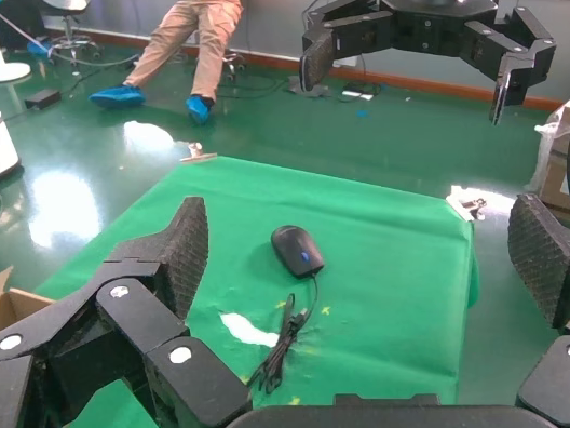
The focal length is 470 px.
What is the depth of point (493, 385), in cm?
140.6
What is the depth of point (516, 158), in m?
2.532
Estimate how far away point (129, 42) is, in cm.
389.4
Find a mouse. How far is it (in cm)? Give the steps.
Position in the image: (299, 254)
Edge pixels: (282, 261), (313, 240)
Span in pixels = √((313 - 282)² + (261 - 240)²) = 37 px
Real span ≈ 5.7 cm
Depth = focal length × real span / span in pixels = 470 × 5.7 / 37 = 72.4 cm
